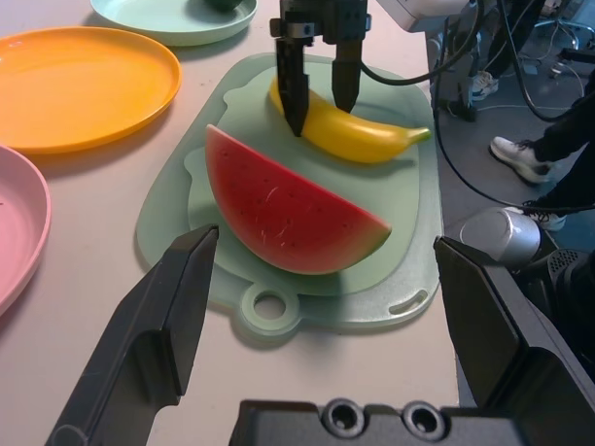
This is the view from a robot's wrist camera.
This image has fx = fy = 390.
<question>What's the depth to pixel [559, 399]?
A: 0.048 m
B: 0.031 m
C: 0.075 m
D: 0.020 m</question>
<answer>C: 0.075 m</answer>
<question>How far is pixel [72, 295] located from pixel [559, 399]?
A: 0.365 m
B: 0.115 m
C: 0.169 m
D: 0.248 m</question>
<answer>D: 0.248 m</answer>
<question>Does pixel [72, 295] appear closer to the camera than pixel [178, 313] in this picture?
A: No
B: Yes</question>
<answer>A: No</answer>
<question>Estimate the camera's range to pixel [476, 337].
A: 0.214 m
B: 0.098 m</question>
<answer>B: 0.098 m</answer>
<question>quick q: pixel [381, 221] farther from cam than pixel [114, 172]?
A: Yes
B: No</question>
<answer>B: No</answer>
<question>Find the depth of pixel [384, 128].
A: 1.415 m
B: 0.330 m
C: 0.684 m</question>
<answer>B: 0.330 m</answer>
